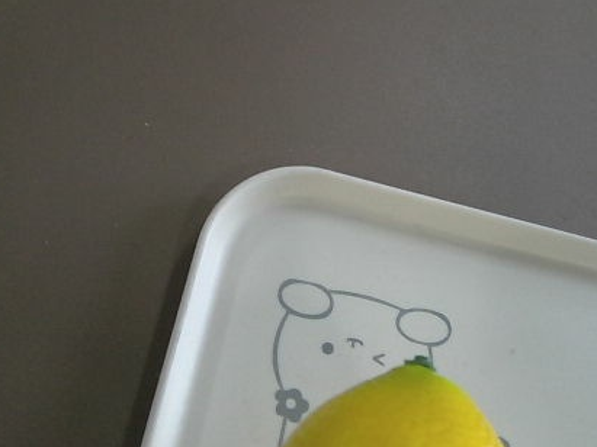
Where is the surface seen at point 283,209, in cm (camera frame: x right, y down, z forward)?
(-0.5, -0.5, 23.1)

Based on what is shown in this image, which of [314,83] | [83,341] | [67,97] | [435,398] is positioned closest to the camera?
[435,398]

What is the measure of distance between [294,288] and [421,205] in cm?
5.3

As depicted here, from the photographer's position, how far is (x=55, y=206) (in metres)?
0.22

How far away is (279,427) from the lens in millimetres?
211

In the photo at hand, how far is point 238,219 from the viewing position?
224 millimetres

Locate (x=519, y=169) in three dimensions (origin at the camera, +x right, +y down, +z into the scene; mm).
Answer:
(86, -21, 260)

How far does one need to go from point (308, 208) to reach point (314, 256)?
17 mm

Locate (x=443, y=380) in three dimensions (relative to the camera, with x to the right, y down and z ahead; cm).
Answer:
(3.0, 3.3, 14.2)

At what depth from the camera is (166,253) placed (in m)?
0.22

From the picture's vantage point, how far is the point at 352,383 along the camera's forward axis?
0.718 feet

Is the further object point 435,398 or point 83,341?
point 83,341

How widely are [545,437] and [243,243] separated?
12.0cm

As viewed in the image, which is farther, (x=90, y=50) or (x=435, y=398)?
(x=90, y=50)

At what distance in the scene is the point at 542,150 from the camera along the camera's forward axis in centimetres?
26.5

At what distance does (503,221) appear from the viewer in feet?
0.77

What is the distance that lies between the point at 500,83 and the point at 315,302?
0.403 ft

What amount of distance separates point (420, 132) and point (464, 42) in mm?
49

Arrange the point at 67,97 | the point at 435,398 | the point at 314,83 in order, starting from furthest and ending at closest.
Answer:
the point at 314,83 → the point at 67,97 → the point at 435,398

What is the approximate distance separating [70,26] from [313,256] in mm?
120

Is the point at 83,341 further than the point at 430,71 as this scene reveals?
No

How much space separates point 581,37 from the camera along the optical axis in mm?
288

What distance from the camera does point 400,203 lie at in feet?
0.77
